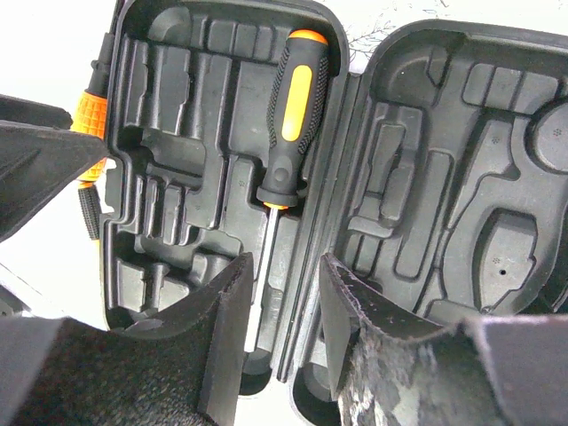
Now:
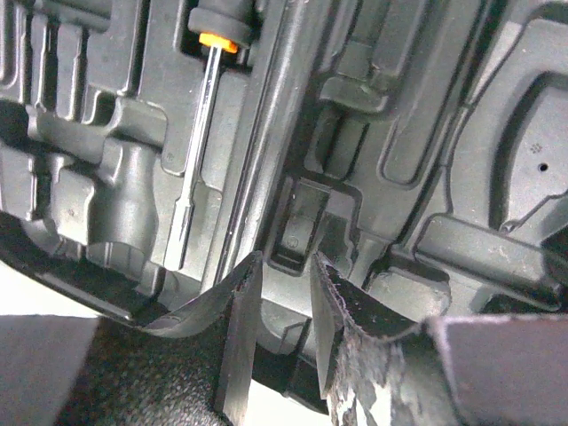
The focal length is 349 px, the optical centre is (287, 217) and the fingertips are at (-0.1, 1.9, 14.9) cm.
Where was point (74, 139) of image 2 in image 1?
[173, 256]
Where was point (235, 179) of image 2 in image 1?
[294, 285]
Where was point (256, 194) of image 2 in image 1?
[309, 294]
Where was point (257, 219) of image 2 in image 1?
[311, 312]
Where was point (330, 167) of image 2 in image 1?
[358, 268]
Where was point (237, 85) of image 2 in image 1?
[291, 224]
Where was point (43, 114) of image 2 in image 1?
[152, 241]
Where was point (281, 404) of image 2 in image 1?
out of view
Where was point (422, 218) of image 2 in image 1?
[427, 302]
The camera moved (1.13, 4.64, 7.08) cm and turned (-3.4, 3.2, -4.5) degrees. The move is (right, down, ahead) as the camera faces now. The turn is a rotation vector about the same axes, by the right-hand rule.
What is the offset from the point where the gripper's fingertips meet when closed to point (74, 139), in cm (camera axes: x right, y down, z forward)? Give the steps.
Match in image 1: (173, 256)
Lens distortion: small
Corrected for the turn = (173, 256) rotated by (3.4, -3.2, 4.5) degrees = (150, 226)
Parallax in y = 226 - 139 = 87 px
Pixels from centre = 226 - 217 = 9 px
Depth = (focal length * move down - pixels from centre * move ahead) / parallax = (349 * 4.64 - 9 * 7.08) / 87 = (1619.36 - 63.72) / 87 = 1555.64 / 87 = 17.9 cm
Right of the camera: about -11.1 cm
Down from the camera: about -4.0 cm
Offset = (right, down, depth) - fingertips = (-11.1, -4.0, 17.9) - (-0.1, 1.9, 14.9) = (-11.0, -5.9, 3.0) cm
Between the fingers? no
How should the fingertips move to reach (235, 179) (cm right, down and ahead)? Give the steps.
Match in image 1: (294, 285)
Lens distortion: small
Corrected for the turn = (294, 285) rotated by (3.4, -3.2, 4.5) degrees = (270, 263)
Parallax in y = 263 - 179 = 84 px
Pixels from centre = 263 - 217 = 46 px
Depth = (focal length * move down - pixels from centre * move ahead) / parallax = (349 * 4.64 - 46 * 7.08) / 84 = (1619.36 - 325.68) / 84 = 1293.68 / 84 = 15.4 cm
Right of the camera = (x - centre x) * depth / focal length = (235 - 287) * 15.4 / 349 = -2.3 cm
Down from the camera = (y - centre y) * depth / focal length = (179 - 217) * 15.4 / 349 = -1.7 cm
Offset = (right, down, depth) - fingertips = (-2.3, -1.7, 15.4) - (-0.1, 1.9, 14.9) = (-2.2, -3.6, 0.5) cm
Between the fingers? no
